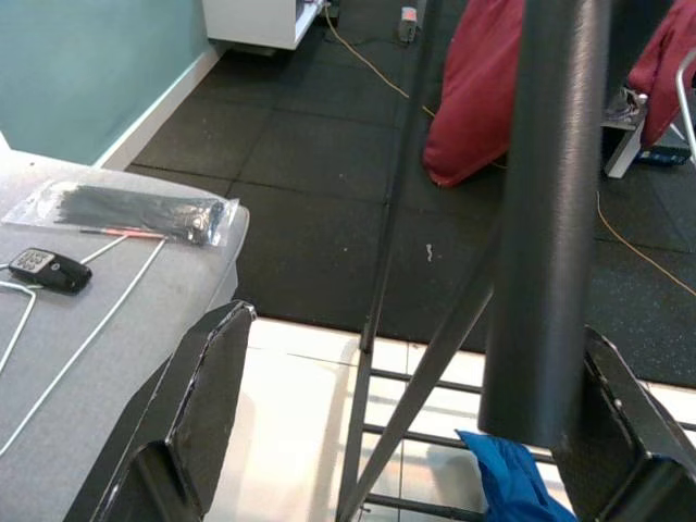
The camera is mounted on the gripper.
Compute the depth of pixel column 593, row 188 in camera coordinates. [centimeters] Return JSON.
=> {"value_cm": 7.9}
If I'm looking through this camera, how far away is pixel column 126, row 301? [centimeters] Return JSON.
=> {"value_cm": 56.0}
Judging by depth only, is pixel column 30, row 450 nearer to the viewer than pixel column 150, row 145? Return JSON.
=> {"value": true}
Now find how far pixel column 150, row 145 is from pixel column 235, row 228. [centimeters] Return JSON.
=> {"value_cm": 77.3}
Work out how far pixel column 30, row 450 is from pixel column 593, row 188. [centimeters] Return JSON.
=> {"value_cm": 54.6}
